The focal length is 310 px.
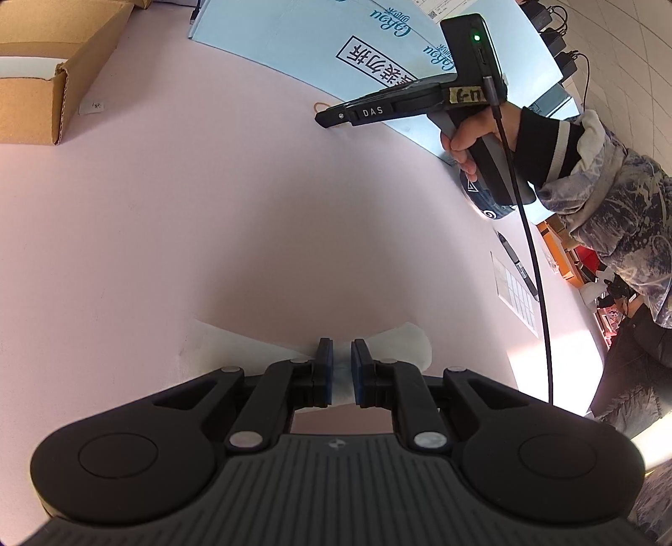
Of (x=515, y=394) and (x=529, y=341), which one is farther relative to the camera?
(x=529, y=341)

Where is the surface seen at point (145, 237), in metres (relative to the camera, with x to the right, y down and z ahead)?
(-0.096, -0.018, 0.136)

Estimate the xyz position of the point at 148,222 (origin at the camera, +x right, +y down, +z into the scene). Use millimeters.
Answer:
(-98, -26, 141)

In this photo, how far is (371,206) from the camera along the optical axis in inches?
10.81

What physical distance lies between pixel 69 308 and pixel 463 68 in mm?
277

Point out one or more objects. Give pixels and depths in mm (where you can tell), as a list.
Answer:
- tabletop [210,210]: 169 mm
- folded white shopping bag [395,345]

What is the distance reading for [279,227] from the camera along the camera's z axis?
0.641 feet

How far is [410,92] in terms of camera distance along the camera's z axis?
208 mm

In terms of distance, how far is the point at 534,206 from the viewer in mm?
719

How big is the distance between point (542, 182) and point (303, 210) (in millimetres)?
196

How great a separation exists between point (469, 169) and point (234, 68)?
0.259 m

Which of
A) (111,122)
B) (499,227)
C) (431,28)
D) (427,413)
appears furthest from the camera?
(499,227)

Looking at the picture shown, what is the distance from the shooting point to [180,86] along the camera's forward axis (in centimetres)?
20.6

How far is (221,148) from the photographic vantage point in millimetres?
198

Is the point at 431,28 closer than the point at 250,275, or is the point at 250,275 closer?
the point at 250,275

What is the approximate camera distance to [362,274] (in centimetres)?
22.1

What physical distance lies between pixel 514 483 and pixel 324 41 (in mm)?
405

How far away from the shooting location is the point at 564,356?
0.450m
